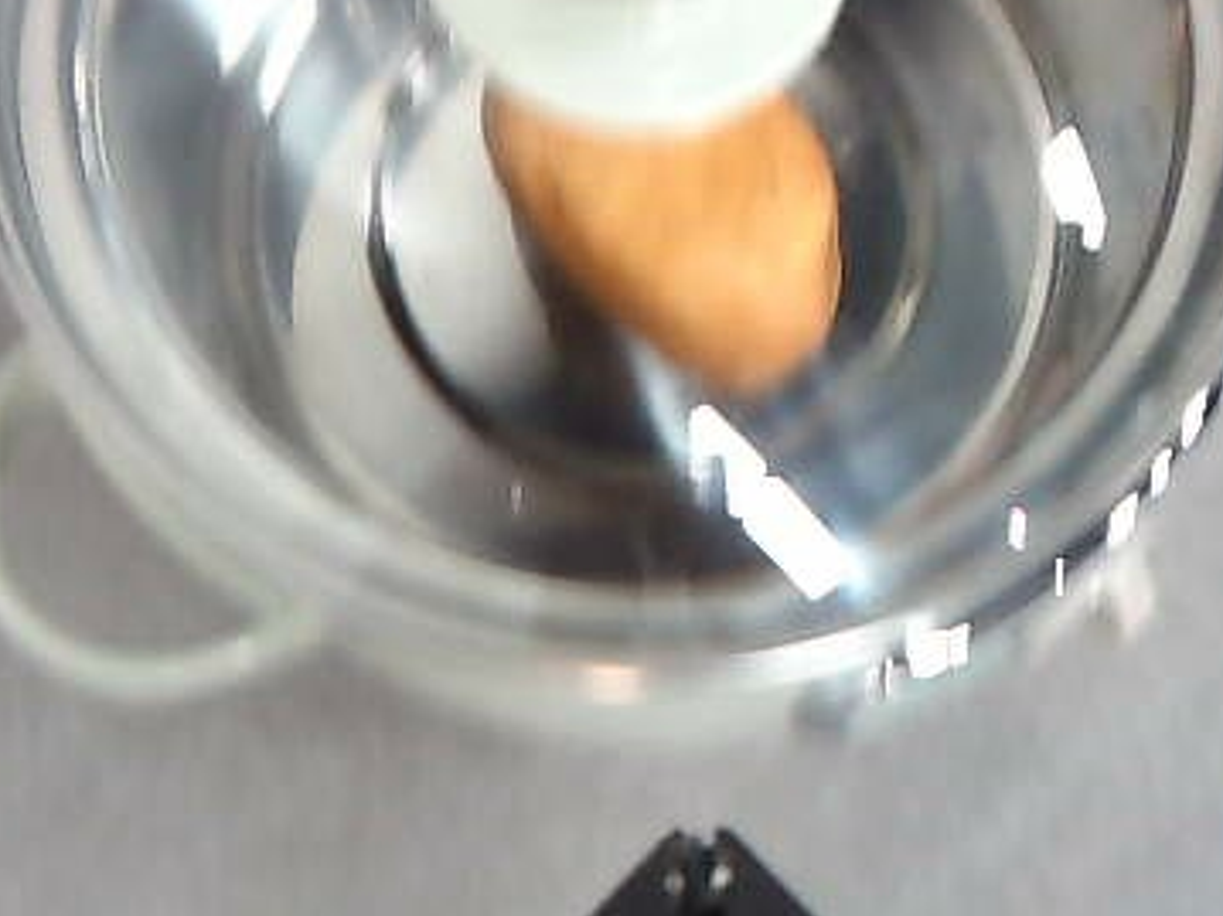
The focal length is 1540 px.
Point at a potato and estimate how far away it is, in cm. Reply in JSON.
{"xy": [666, 233], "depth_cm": 30.3}
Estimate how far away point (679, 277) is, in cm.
31.4
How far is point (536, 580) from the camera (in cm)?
27.1
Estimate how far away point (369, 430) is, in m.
0.37
